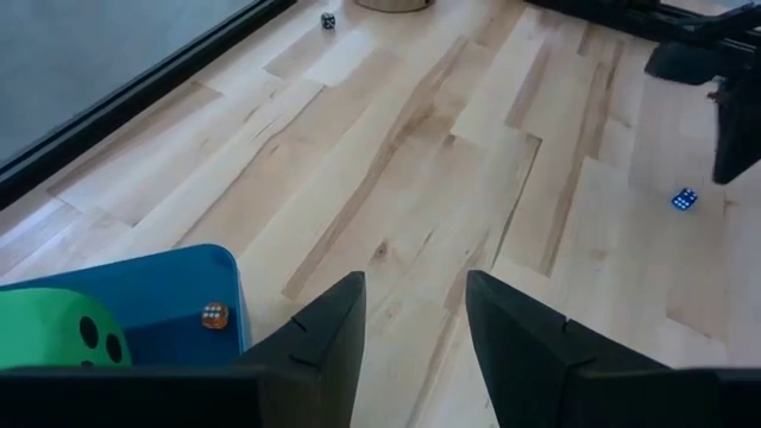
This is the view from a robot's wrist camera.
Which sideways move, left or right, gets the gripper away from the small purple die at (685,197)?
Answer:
Left.
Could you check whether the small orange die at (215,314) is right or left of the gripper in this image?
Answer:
Left.
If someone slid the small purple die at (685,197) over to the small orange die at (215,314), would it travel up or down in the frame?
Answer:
Down.
